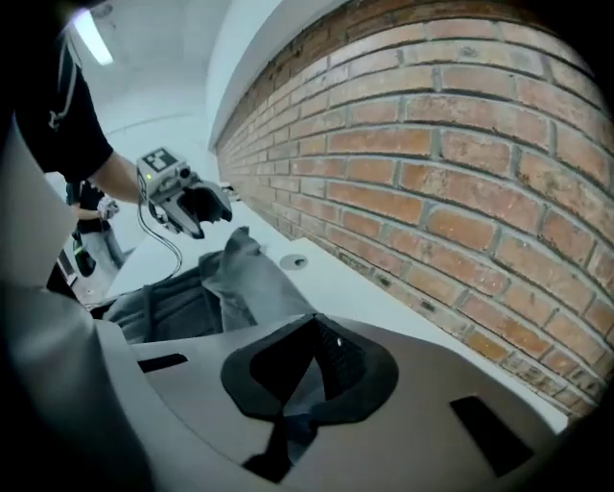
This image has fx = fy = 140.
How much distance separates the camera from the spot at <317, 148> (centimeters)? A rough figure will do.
35 centimeters, roughly.
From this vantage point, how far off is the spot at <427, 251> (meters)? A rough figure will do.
Roughly 0.22 meters.
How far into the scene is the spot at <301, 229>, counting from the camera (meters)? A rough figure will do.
0.52 meters or so.
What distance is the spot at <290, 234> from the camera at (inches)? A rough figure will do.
Around 24 inches.
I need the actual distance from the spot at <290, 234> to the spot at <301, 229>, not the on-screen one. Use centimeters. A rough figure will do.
It's about 10 centimeters.
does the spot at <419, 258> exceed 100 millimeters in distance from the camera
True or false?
True.
